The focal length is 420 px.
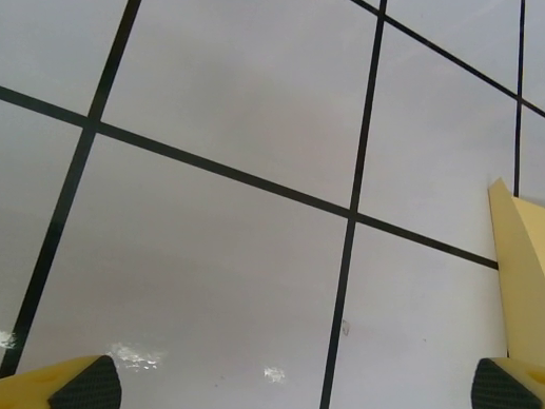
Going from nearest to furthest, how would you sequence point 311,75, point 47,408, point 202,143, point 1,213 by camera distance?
point 47,408, point 1,213, point 202,143, point 311,75

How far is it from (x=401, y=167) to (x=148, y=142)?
10.7cm

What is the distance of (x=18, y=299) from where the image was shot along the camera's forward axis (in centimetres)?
11.5

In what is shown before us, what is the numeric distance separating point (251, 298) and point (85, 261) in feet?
0.175

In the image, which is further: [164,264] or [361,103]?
[361,103]

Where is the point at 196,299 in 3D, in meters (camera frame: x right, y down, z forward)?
(-0.024, 0.031, 0.135)

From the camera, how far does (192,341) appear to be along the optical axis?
131mm

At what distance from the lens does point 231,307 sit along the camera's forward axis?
0.139 meters

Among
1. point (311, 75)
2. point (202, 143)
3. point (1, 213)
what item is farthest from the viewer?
point (311, 75)

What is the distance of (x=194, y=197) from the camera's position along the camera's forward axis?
0.464 ft

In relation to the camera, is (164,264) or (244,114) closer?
(164,264)

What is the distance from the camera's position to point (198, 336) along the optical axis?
5.22 inches

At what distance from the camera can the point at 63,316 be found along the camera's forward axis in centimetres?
11.8

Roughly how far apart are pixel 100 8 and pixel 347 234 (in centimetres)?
11.7

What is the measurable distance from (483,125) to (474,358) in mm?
117

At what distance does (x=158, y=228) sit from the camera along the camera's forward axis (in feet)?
0.442

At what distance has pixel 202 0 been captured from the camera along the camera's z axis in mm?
159

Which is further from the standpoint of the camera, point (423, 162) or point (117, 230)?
point (423, 162)

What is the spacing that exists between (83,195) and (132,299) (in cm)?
3.5

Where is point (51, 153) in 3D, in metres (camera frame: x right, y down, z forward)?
(-0.065, -0.015, 0.126)

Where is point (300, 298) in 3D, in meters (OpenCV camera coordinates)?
(0.010, 0.034, 0.150)

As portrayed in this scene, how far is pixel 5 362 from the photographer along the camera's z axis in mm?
111
